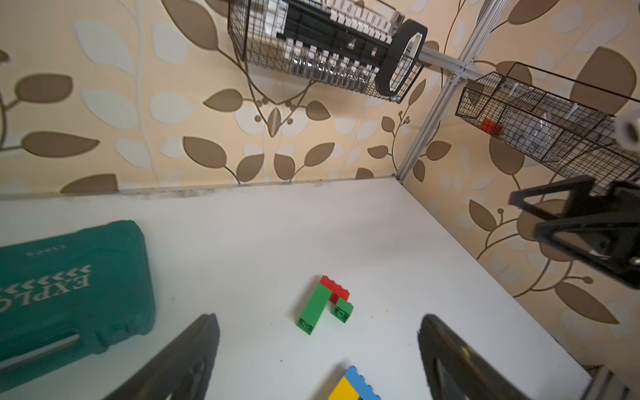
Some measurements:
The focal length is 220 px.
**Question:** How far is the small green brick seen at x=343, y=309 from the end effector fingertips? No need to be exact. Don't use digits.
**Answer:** fourteen inches

